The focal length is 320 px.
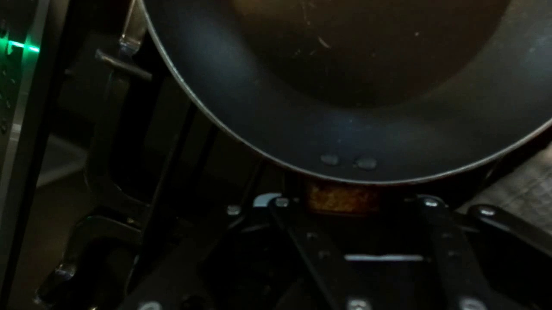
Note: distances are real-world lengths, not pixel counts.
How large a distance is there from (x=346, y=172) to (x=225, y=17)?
93 mm

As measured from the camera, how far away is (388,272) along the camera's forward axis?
0.300ft

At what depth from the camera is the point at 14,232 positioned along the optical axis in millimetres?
263

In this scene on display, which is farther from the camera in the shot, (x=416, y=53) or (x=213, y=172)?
(x=213, y=172)

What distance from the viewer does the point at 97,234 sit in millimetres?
238

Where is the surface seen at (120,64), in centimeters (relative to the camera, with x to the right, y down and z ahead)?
(-8.8, -5.1, 17.6)

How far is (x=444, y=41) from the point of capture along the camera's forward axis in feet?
0.512

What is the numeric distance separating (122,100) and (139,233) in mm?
98

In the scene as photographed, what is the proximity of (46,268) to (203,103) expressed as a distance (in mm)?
248

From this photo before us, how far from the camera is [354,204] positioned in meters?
0.143

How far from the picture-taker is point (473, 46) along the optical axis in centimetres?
15.5

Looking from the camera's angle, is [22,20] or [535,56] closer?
[535,56]

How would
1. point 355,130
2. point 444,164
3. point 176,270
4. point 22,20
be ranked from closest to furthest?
1. point 176,270
2. point 444,164
3. point 355,130
4. point 22,20

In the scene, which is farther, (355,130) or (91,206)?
(91,206)

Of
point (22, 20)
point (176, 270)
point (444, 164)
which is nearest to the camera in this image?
point (176, 270)

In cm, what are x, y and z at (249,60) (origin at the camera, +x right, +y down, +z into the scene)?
(-1.4, -4.8, 15.9)

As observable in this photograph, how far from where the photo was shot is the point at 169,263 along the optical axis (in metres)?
0.091

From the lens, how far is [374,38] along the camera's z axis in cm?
15.9

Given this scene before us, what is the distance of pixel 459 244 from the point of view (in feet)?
0.310

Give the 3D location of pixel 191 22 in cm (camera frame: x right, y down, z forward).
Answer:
(-3.8, -5.9, 13.8)

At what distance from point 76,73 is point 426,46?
0.230 meters

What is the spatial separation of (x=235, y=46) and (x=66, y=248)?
20.7cm

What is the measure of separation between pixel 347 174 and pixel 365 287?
0.068 m
